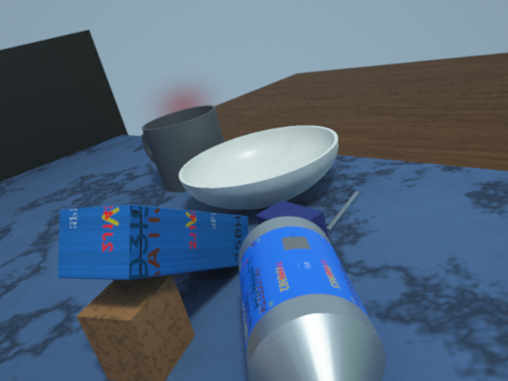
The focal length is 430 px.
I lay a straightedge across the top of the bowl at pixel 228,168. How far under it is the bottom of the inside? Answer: 4.5 centimetres
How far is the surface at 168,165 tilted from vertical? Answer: 2 degrees
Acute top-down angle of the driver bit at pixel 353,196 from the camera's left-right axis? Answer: 57 degrees
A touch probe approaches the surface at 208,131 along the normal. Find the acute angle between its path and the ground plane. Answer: 1 degree
